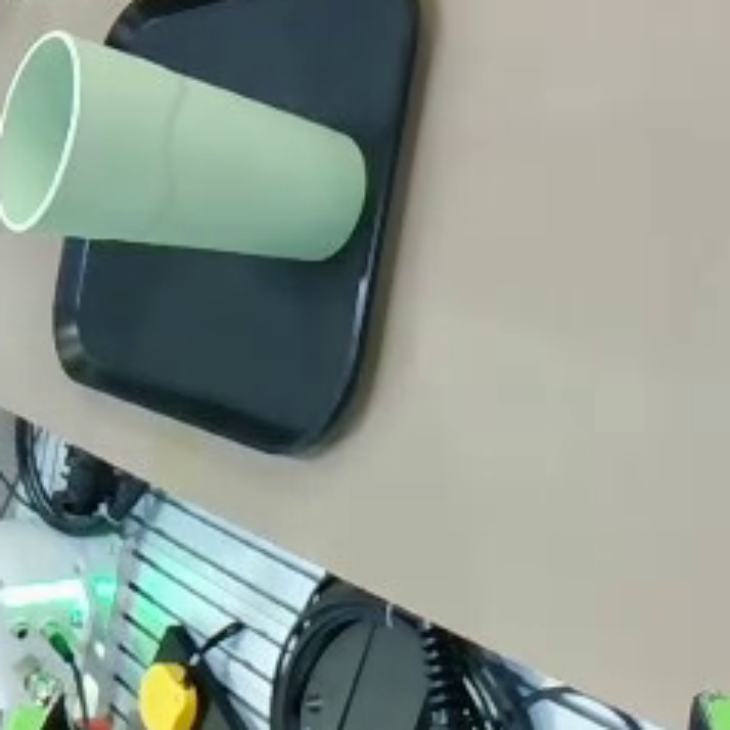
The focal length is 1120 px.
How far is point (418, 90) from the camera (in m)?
0.50
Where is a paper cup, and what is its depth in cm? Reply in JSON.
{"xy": [115, 145], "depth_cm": 43.0}
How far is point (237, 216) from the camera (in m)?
0.49
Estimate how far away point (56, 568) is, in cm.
98.9
